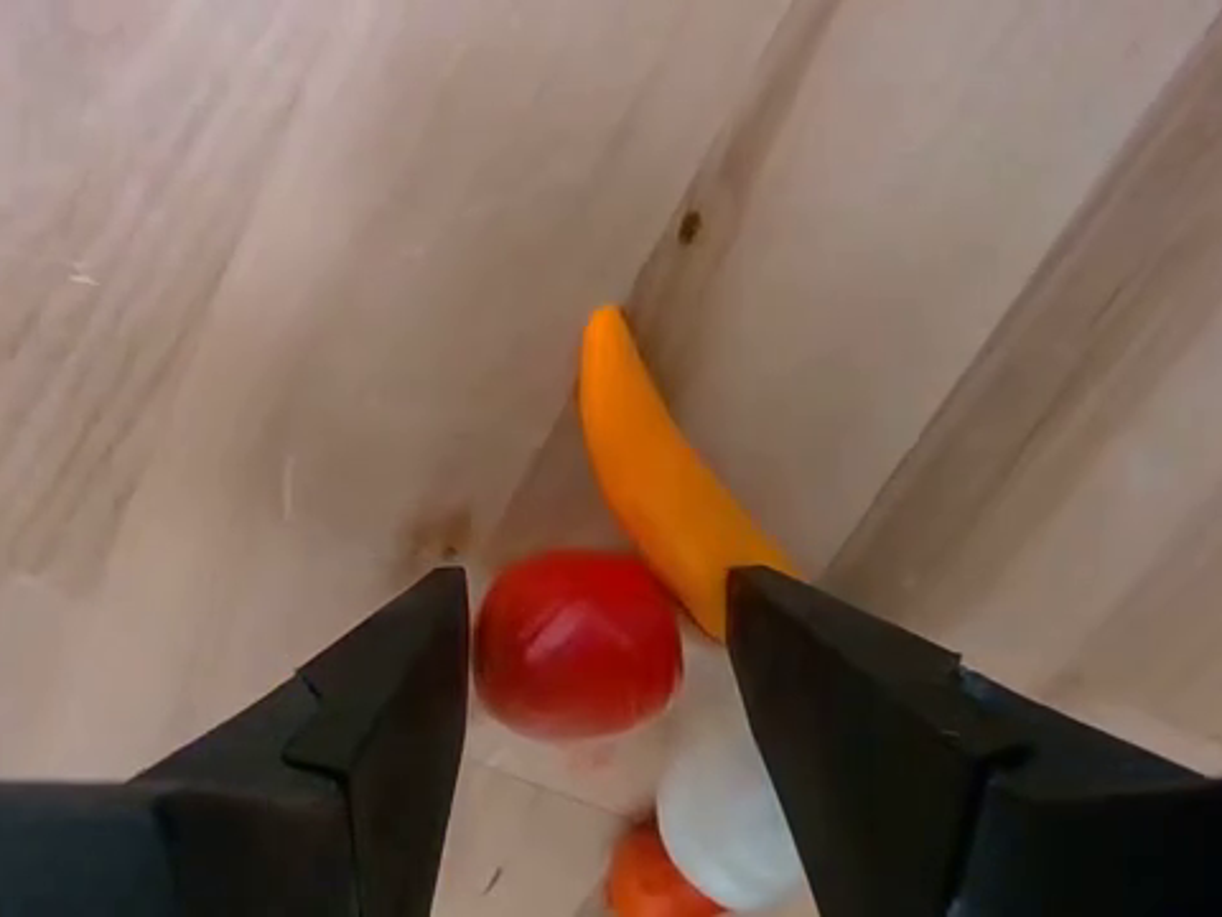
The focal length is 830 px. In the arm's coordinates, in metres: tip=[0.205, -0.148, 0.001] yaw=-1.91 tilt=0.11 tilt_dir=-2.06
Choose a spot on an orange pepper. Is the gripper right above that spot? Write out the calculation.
Orange pepper: at (665, 472)
Where the gripper would land: (594, 610)
Gap right in the image ≈ 0.009 m
Gap up in the image ≈ 0.018 m
Image right, in the arm's axes = (cos(yaw), sin(yaw)) = (cos(-1.91), sin(-1.91)) = (-0.333, -0.943)
Image up, in the arm's axes = (-sin(yaw), cos(yaw)) = (0.943, -0.333)
Move = gap right * image right + gap up * image up = 0.009 * (-0.333, -0.943) + 0.018 * (0.943, -0.333) = (0.014, -0.014) m
New position = tip + move = (0.205, -0.148) + (0.014, -0.014) = (0.219, -0.162) m
Distance to move = sqrt(0.014^2 + (-0.014)^2) = 0.01980 m
Lined up (within 0.02 m)? 0.01980 < 0.02, so yes
